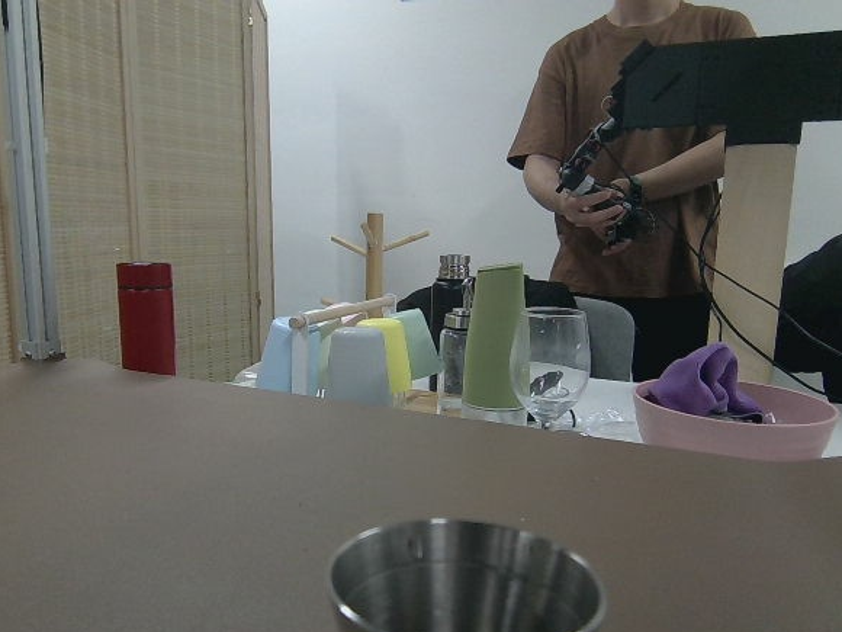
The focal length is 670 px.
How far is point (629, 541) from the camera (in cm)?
37.9
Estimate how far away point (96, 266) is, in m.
1.504
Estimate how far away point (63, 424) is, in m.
0.575
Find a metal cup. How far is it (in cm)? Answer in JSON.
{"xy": [465, 609], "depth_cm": 20.3}
